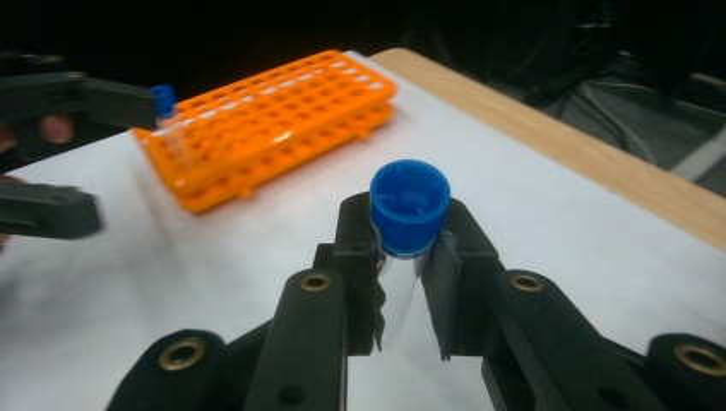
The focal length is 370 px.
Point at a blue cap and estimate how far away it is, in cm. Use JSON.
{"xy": [410, 206], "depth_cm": 8.4}
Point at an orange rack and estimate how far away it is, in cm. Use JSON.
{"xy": [274, 120], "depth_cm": 34.9}
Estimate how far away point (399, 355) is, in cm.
24.0
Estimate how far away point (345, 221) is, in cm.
8.2
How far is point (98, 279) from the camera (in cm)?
28.8
